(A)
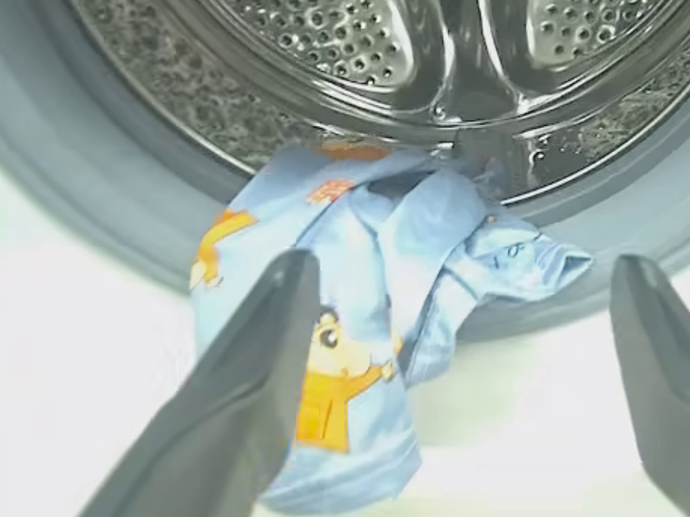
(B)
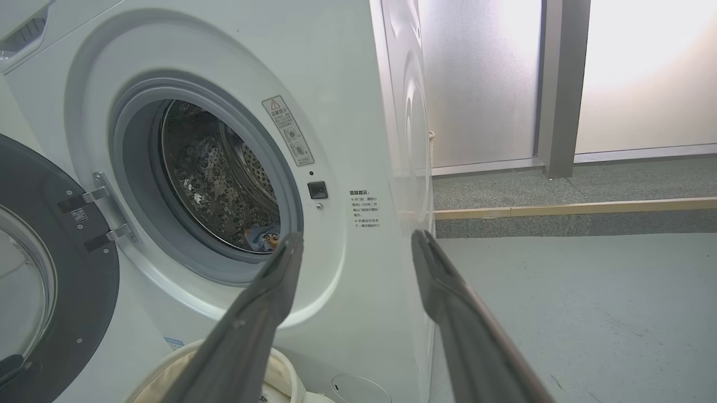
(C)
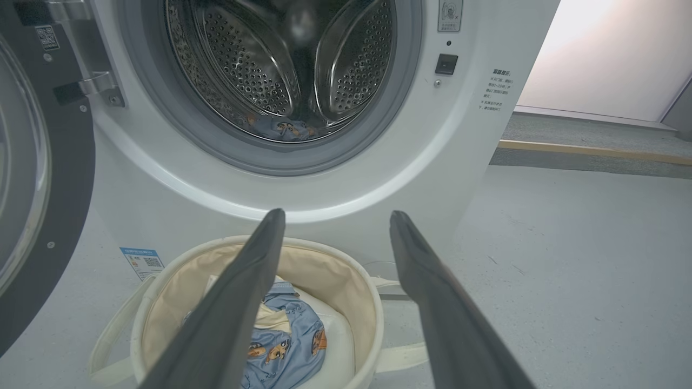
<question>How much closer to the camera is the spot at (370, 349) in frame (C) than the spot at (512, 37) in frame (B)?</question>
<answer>74.4 cm.</answer>
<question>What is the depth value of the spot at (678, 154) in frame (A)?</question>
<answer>28.1 cm.</answer>
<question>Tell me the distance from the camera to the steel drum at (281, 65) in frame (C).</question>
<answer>65.2 cm.</answer>
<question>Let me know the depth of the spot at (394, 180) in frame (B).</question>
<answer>30.1 cm.</answer>
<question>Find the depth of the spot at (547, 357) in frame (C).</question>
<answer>52.3 cm.</answer>
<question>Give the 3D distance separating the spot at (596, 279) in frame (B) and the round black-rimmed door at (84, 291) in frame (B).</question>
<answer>116.8 cm.</answer>
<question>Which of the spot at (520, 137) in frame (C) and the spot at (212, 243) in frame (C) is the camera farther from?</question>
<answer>The spot at (520, 137) in frame (C).</answer>
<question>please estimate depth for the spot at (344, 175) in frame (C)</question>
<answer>41.4 cm.</answer>
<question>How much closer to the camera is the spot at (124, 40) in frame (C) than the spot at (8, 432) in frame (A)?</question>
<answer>10.0 cm.</answer>
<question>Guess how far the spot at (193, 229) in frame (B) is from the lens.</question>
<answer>55.4 cm.</answer>
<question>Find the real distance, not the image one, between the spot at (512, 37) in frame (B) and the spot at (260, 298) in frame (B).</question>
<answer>135.4 cm.</answer>
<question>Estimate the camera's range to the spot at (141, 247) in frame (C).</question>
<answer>47.7 cm.</answer>
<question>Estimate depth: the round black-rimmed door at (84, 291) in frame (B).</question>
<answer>43.9 cm.</answer>
